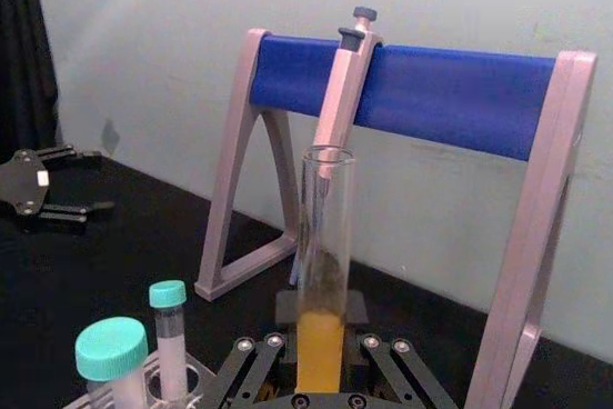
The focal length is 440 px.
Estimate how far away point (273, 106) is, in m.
0.419
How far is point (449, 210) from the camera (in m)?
0.465
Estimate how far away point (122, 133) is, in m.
0.843
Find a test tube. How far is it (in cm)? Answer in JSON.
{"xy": [167, 296], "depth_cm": 26.1}
